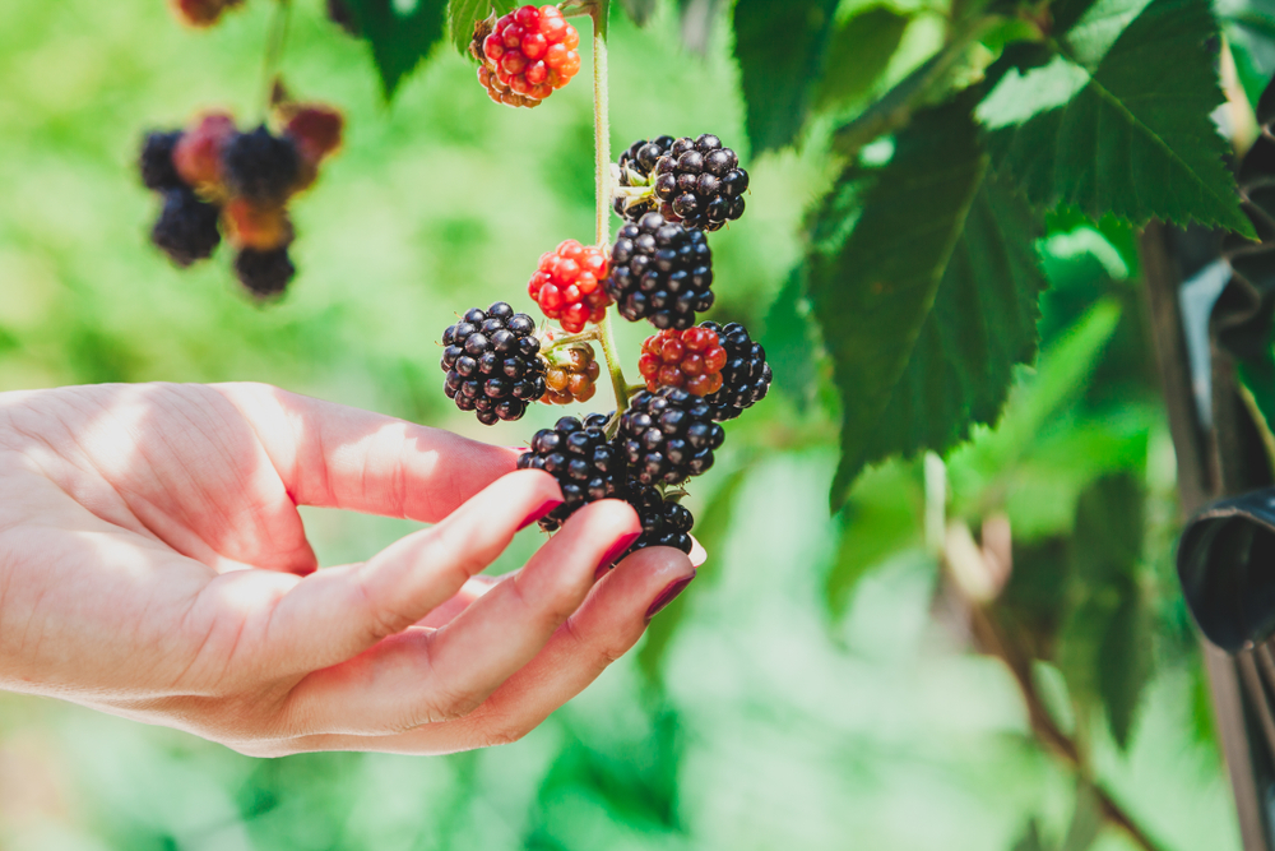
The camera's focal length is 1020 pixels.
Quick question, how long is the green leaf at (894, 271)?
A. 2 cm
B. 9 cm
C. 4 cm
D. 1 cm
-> B
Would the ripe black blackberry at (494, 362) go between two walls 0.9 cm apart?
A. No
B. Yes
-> A
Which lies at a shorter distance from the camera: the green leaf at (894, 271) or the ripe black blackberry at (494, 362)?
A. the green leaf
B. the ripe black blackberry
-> B
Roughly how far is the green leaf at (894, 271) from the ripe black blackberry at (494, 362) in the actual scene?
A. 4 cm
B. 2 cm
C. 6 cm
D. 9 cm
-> D
